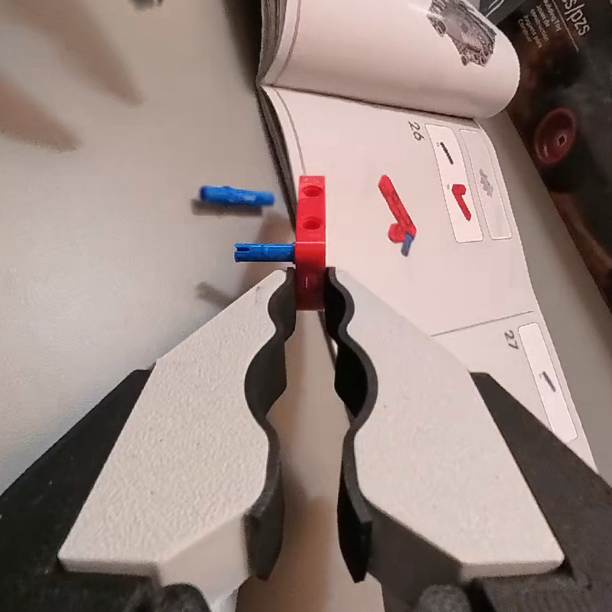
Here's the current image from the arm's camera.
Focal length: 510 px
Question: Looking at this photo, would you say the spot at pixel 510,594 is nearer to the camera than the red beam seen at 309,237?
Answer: Yes

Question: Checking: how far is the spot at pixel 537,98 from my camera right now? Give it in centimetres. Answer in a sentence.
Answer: The spot at pixel 537,98 appears at a camera distance of 26.8 cm.

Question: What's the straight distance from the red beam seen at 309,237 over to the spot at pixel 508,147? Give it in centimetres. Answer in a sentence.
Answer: The real-world distance between the red beam seen at 309,237 and the spot at pixel 508,147 is approximately 18.4 cm.

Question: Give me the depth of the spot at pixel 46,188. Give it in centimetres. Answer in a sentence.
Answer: The spot at pixel 46,188 is at a depth of 13.0 cm.

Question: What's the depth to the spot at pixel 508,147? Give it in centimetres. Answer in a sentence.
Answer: From where the picture was taken, the spot at pixel 508,147 is about 27.0 cm away.

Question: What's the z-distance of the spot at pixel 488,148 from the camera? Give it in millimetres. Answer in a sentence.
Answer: The camera sees the spot at pixel 488,148 at a depth of 251 mm.

